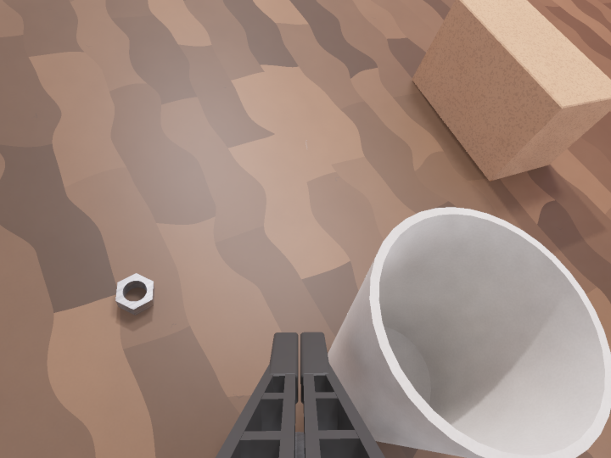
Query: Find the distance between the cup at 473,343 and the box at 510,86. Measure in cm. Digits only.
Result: 18.3
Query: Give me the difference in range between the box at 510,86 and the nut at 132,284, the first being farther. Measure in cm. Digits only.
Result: 7.4
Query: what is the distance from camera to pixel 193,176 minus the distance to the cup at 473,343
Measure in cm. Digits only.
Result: 6.1
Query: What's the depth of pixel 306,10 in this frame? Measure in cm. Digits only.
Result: 36.9
